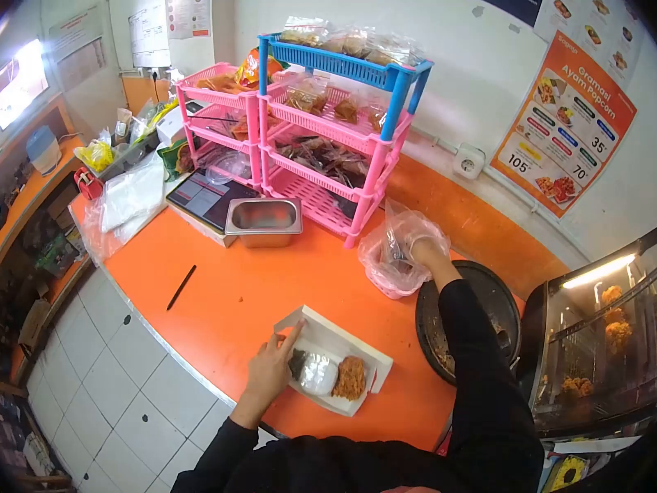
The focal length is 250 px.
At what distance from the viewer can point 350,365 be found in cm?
45.0

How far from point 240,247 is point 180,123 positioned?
1.578ft

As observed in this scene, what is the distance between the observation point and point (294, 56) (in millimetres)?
360

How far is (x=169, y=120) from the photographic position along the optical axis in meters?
0.679

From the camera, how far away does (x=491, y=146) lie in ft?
1.794

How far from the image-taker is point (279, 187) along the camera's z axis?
2.477ft

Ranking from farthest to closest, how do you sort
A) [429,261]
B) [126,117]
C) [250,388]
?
[126,117] > [429,261] > [250,388]

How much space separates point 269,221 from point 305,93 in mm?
364

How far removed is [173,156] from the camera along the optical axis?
25.38 inches

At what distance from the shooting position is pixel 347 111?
0.506m

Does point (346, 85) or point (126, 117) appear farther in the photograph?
point (126, 117)

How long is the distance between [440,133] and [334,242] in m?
0.434

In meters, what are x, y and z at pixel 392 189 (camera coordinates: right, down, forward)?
(0.232, -0.206, 0.884)

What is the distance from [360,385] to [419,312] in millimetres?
216

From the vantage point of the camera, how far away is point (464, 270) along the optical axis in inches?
24.30

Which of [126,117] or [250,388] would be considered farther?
[126,117]

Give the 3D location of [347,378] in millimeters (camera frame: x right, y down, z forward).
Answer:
(38, 258, 444)

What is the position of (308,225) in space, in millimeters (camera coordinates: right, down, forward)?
(-54, -58, 685)

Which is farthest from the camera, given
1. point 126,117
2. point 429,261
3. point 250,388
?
point 126,117

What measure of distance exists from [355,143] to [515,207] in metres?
0.535

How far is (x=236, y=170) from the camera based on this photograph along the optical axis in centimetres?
69.0

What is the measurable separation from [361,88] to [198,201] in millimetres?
518

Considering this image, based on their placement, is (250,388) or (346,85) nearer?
(250,388)
